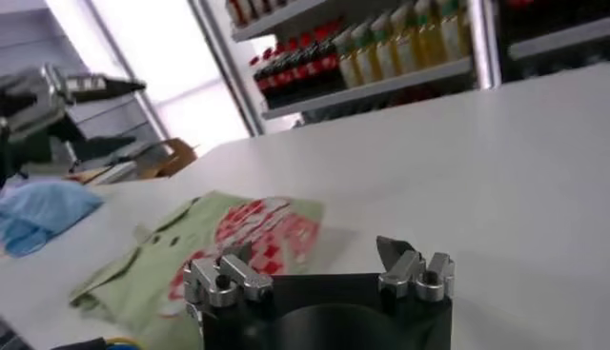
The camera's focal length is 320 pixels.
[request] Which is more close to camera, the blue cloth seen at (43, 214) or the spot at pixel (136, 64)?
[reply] blue cloth seen at (43, 214)
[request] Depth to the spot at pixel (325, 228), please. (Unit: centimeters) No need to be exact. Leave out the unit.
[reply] 37
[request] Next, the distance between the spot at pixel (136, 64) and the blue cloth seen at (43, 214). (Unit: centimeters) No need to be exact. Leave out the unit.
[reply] 244
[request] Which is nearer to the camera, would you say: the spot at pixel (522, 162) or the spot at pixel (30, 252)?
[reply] spot at pixel (522, 162)
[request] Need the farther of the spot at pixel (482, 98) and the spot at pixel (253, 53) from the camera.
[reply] spot at pixel (253, 53)
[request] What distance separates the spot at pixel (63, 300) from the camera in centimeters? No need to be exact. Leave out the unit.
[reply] 47
